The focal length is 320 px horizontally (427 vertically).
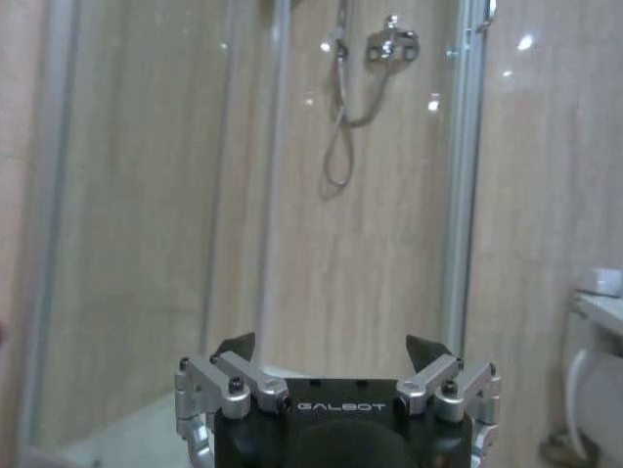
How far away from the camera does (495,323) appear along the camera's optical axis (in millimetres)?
1093

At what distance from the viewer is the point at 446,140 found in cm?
118.6

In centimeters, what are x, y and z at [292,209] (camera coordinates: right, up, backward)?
(-7.8, 7.2, -130.0)

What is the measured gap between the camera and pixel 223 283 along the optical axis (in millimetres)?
1183

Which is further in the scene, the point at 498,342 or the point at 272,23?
the point at 272,23

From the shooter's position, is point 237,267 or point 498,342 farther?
point 237,267

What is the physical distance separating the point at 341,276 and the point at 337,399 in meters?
1.104

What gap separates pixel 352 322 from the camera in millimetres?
1202

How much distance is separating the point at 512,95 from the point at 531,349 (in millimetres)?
659

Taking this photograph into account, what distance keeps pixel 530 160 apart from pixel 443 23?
0.491 metres

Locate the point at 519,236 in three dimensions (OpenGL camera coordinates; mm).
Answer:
(716, -7, -1097)

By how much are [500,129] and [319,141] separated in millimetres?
661

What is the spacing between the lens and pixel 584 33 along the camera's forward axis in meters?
1.079

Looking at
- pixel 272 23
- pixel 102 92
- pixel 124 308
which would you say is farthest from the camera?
pixel 272 23

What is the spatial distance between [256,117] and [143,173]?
64.0 centimetres

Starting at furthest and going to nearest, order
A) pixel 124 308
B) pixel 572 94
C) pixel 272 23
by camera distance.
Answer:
pixel 272 23, pixel 572 94, pixel 124 308

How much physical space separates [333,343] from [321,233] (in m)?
0.318

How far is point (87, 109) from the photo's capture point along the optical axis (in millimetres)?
648

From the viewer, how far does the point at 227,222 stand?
118.3 cm

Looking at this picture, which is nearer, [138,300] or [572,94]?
[138,300]

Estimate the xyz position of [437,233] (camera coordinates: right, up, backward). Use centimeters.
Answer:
(45.6, -0.1, -116.3)

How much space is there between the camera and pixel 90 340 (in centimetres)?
68.1

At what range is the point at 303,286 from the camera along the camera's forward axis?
4.142 ft
